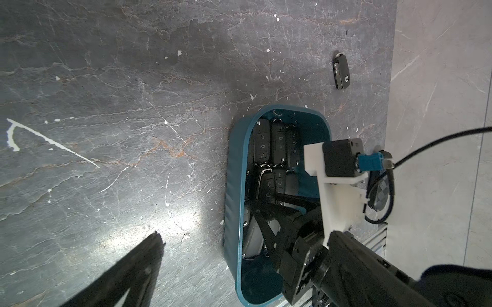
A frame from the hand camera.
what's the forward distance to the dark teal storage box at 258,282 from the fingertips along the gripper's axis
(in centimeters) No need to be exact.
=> 8 cm along the approach axis.
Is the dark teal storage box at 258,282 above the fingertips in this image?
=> No.
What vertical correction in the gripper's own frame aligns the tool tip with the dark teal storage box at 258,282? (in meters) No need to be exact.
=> It's 0.19 m down.
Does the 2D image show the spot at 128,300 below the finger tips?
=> Yes.
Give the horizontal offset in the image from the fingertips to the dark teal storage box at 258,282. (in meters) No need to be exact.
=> 0.02 m right, approximately.
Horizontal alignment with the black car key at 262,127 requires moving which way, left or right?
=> The black car key at 262,127? right.
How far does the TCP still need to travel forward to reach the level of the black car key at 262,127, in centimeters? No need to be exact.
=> About 18 cm along the axis.
